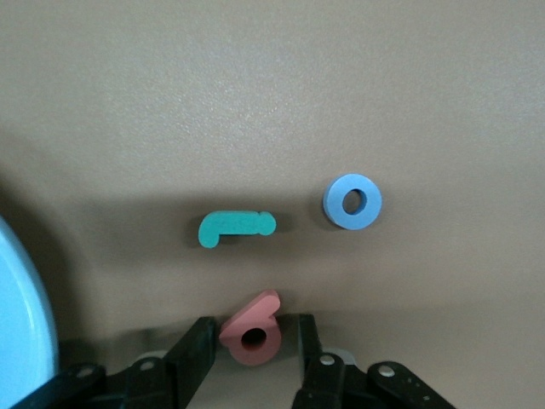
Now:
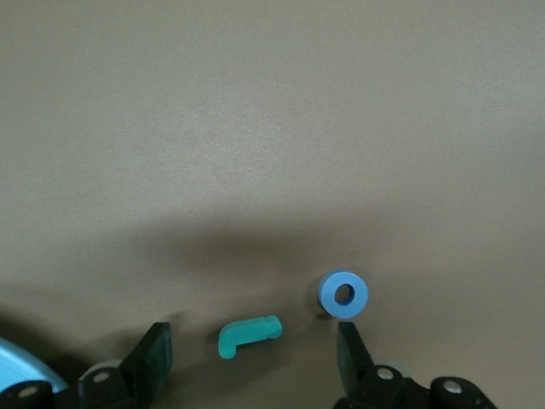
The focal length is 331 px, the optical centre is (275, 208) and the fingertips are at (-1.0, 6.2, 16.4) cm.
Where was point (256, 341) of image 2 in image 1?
[244, 234]
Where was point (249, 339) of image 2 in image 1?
[235, 230]
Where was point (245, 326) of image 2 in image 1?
[233, 217]
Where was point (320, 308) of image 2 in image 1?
[323, 214]
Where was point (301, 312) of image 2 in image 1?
[302, 215]
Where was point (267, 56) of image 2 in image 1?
out of view
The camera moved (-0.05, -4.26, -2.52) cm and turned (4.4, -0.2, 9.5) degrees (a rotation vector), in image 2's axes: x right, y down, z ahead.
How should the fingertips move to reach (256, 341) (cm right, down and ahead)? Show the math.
In image 1: (244, 234)
Lens distortion: small
Without the rotation = (244, 234) rotated by (-4.4, 0.2, -9.5) degrees = (252, 264)
Parallax in y = 264 - 341 = -77 px
Pixels from centre = 264 - 208 = 56 px
Depth = (focal length * move down - pixels from centre * move ahead) / parallax = (331 * (-4.26) - 56 * (-2.52)) / (-77) = (-1410.06 - (-141.12)) / (-77) = -1268.94 / (-77) = 16.5 cm
Right of the camera = (x - centre x) * depth / focal length = (256 - 275) * 16.5 / 331 = -0.9 cm
Down from the camera = (y - centre y) * depth / focal length = (341 - 208) * 16.5 / 331 = 6.6 cm
From the fingertips = (right, down, depth) - fingertips = (-0.9, 6.6, 16.5) - (-1.0, 6.2, 16.4) = (0.1, 0.4, 0.1) cm
Between the fingers? yes
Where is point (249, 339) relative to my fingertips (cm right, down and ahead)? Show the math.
In image 1: (235, 230)
Lens distortion: small
Without the rotation = (235, 230) rotated by (-4.4, 0.2, -9.5) degrees = (242, 262)
Parallax in y = 262 - 339 = -77 px
Pixels from centre = 262 - 208 = 54 px
Depth = (focal length * move down - pixels from centre * move ahead) / parallax = (331 * (-4.26) - 54 * (-2.52)) / (-77) = (-1410.06 - (-136.08)) / (-77) = -1273.98 / (-77) = 16.5 cm
Right of the camera = (x - centre x) * depth / focal length = (249 - 275) * 16.5 / 331 = -1.3 cm
Down from the camera = (y - centre y) * depth / focal length = (339 - 208) * 16.5 / 331 = 6.5 cm
From the fingertips = (right, down, depth) - fingertips = (-1.3, 6.5, 16.5) - (-1.0, 6.2, 16.4) = (-0.3, 0.3, 0.1) cm
Between the fingers? yes
